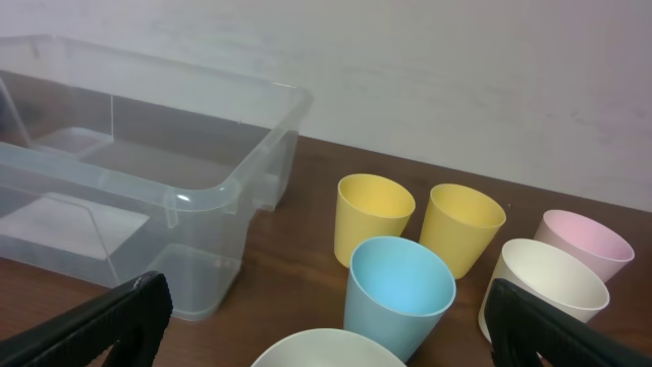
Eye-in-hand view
**Question:** Suppose the yellow cup at pixel (x=377, y=204) is slid to the right in the camera's view while the gripper stays still. Relative to the gripper, is the yellow cup at pixel (x=377, y=204) moving away from it or toward it?
**Answer:** away from it

**Question:** Reading the objects left to right like words in a sentence, does the pink cup at pixel (x=603, y=246) come before or after the yellow cup at pixel (x=377, y=204)?
**Answer:** after

**Question:** Would a gripper nudging the pink cup at pixel (x=603, y=246) straight to the image's closest side edge push it right or left?
**Answer:** right

